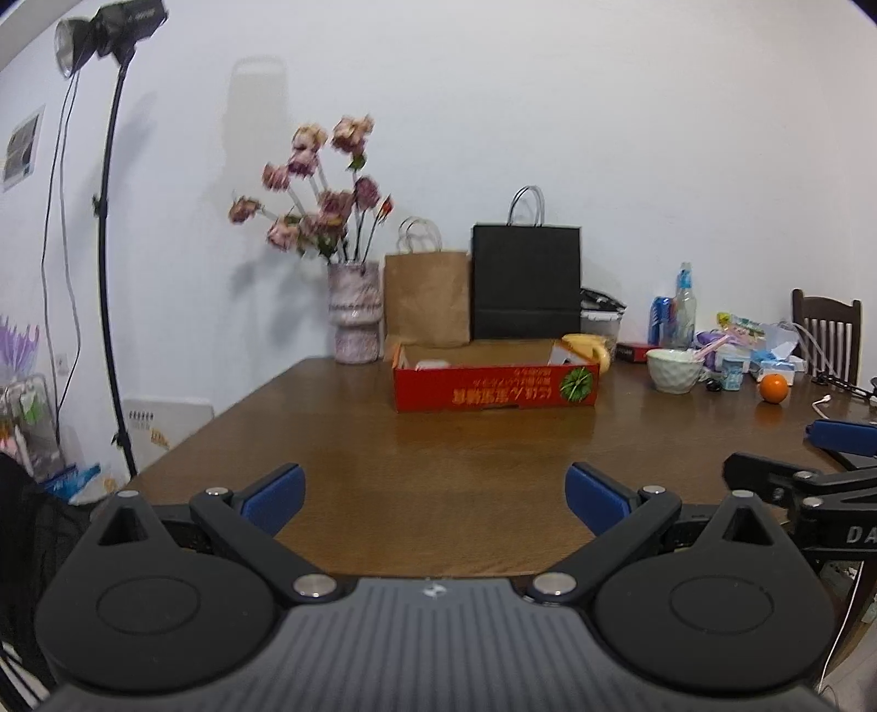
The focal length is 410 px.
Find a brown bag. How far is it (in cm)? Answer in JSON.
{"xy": [428, 299], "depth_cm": 97.0}
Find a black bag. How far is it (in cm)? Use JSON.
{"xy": [527, 282], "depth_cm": 90.9}
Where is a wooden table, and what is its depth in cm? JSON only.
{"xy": [466, 466], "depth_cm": 44.6}
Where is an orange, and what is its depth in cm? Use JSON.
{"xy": [773, 388], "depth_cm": 58.6}
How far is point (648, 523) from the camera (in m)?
0.073
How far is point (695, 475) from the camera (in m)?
0.384
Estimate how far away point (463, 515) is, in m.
0.351
